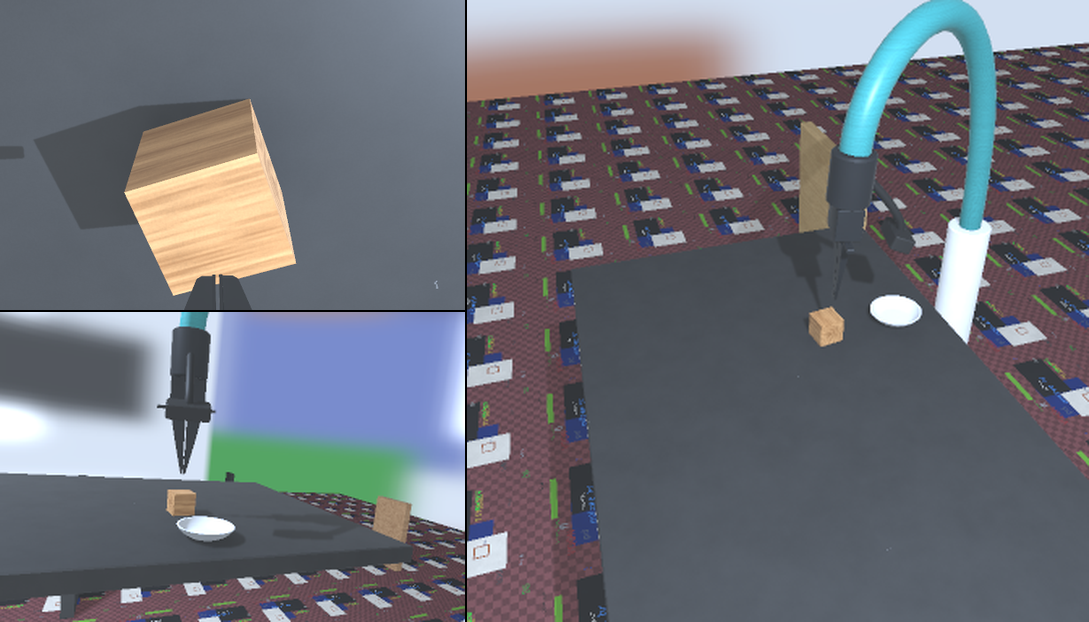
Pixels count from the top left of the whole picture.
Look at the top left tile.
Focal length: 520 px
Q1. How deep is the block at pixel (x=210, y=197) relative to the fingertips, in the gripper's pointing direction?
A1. 0.036m.

